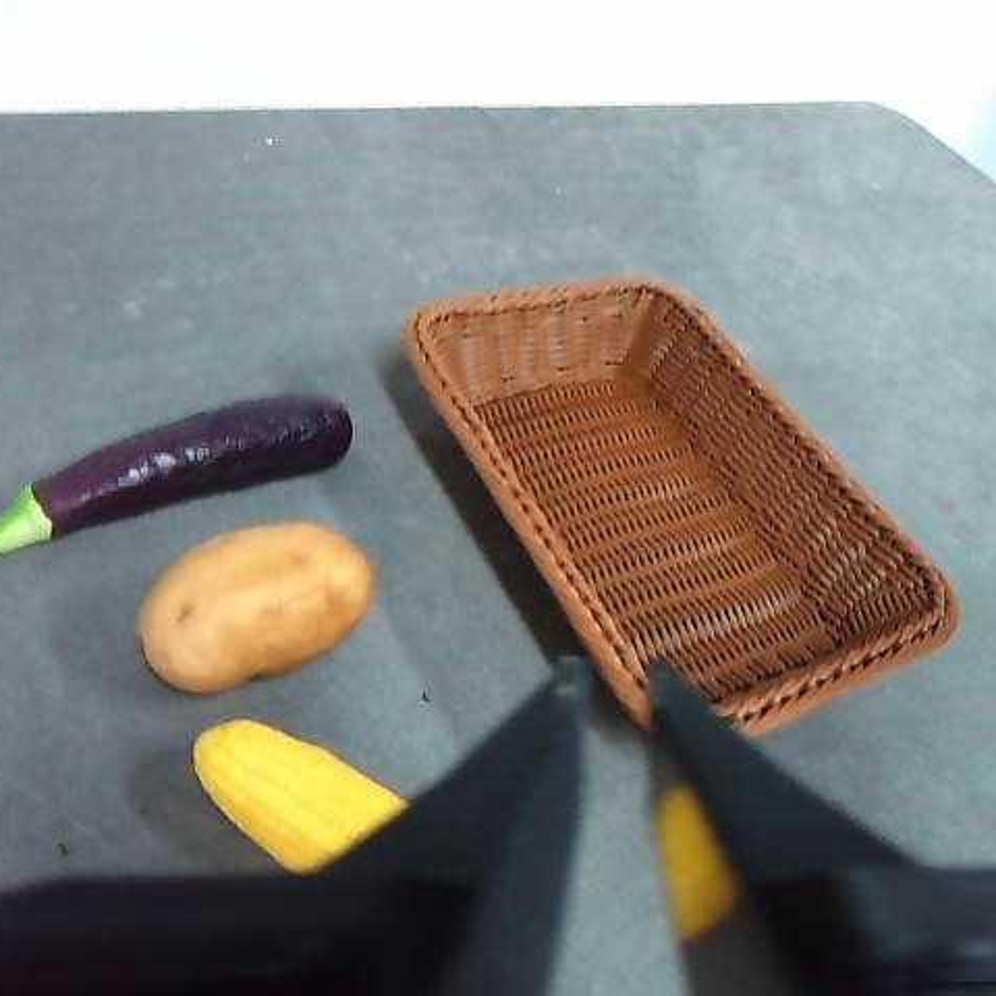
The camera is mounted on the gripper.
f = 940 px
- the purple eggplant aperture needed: 1.4 inches
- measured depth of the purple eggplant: 17.4 inches
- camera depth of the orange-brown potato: 14.8 inches
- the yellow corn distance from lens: 13.4 inches
